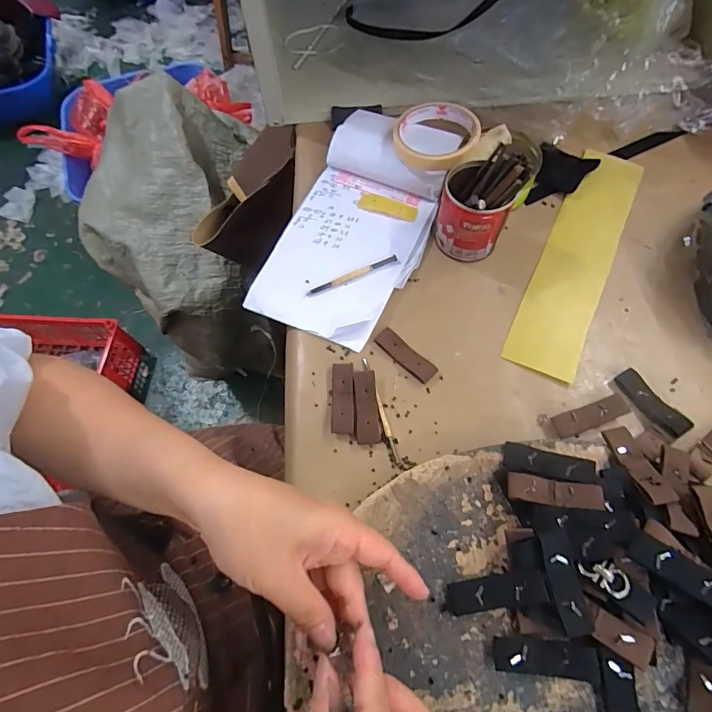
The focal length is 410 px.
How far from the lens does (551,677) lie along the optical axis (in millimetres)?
260

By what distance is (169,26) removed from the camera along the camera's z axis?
2110mm

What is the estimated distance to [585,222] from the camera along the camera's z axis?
0.434 m

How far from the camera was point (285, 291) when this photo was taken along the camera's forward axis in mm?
404

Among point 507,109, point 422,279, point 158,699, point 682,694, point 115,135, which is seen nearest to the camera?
point 158,699

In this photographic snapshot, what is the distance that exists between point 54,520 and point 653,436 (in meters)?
0.417

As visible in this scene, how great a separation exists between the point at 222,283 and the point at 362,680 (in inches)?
29.01

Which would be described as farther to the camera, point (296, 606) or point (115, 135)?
point (115, 135)

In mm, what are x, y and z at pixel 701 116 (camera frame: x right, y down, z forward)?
(390, -270, 461)

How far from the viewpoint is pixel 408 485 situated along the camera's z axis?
31.1cm

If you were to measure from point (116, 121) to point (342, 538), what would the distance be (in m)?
1.055

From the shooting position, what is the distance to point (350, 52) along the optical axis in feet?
1.841

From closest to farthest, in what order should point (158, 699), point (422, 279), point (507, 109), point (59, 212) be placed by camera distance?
point (158, 699) → point (422, 279) → point (507, 109) → point (59, 212)

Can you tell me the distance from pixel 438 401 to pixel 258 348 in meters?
0.648

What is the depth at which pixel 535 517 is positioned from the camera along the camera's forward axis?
28.9cm

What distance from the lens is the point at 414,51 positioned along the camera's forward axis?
0.525m

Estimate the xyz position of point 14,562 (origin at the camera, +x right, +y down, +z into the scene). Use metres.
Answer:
(-0.157, 0.095, 0.188)

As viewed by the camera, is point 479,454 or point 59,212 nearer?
point 479,454

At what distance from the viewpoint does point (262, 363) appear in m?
1.000

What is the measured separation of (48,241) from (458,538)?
1.660m

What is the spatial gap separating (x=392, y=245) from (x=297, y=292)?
10.7 cm

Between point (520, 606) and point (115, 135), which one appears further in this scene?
point (115, 135)

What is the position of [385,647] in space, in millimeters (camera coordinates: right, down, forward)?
(20, 192, 269)
